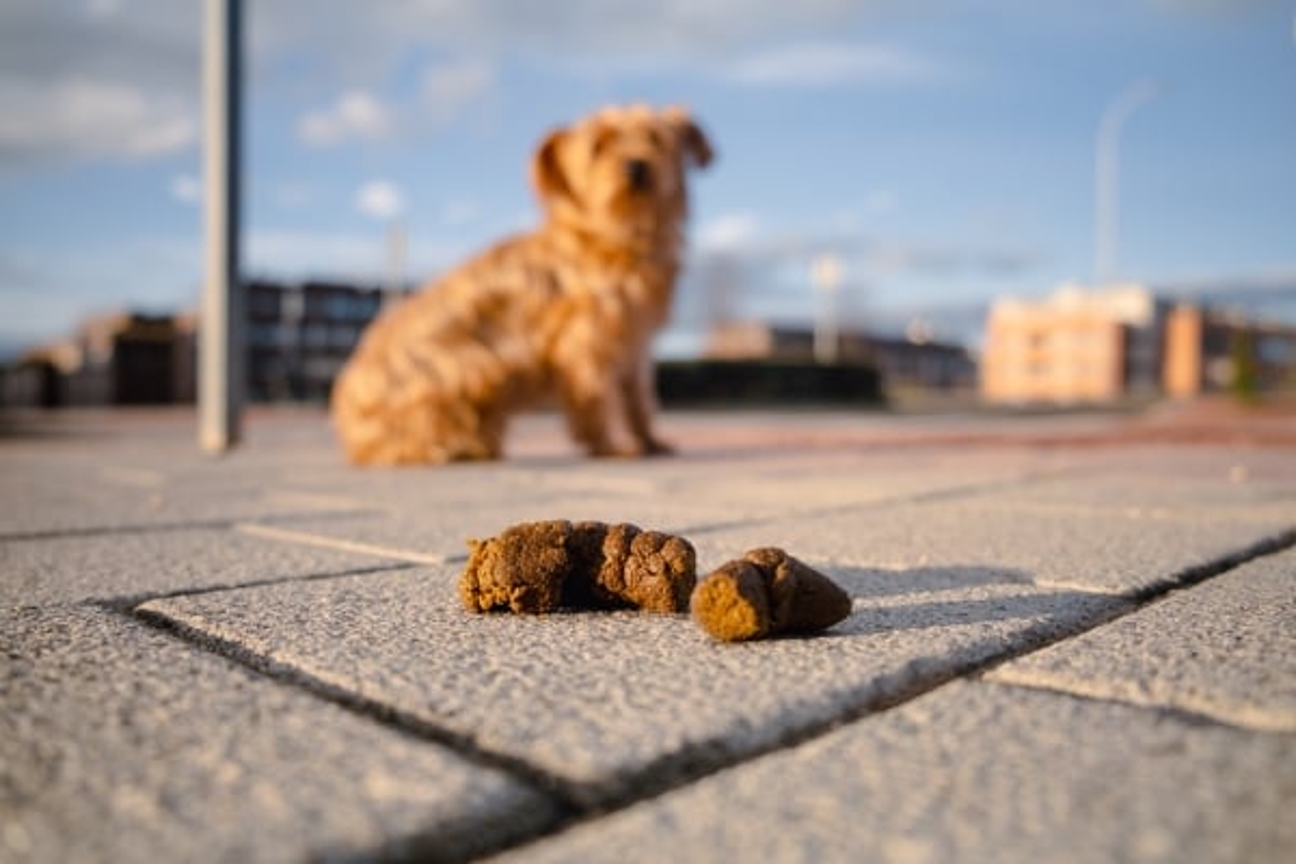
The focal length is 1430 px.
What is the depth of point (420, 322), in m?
1.34
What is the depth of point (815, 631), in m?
0.57
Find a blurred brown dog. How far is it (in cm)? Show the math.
Location: (541, 309)
Endpoints: (385, 461), (705, 137)
Span in the image = √((705 − 385)² + (461 − 137)²) = 455 px
True span ≈ 42.6 cm
Depth = focal length × true span / span in the image = 1430 × 42.6 / 455 = 133.9 cm
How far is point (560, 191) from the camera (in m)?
1.36
